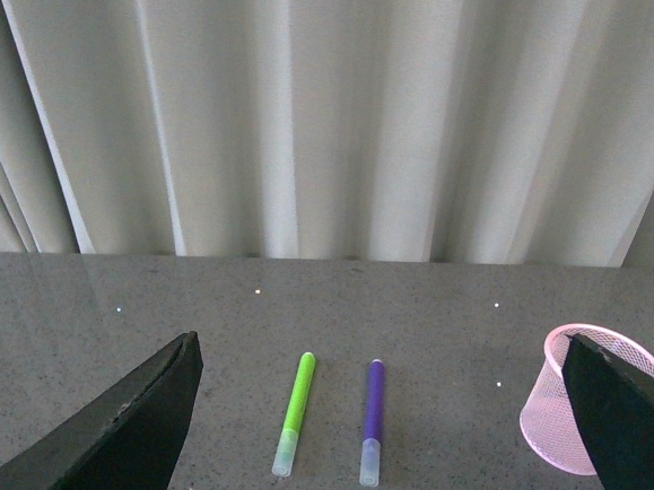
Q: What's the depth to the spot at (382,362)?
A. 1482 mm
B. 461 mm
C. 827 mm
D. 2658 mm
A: B. 461 mm
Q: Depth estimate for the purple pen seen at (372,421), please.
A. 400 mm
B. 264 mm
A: A. 400 mm
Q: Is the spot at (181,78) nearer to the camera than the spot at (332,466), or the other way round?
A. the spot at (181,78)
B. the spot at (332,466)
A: B. the spot at (332,466)
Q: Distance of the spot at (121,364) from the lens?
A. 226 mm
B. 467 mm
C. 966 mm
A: B. 467 mm
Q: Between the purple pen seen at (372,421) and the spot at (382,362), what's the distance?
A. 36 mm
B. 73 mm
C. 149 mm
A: B. 73 mm
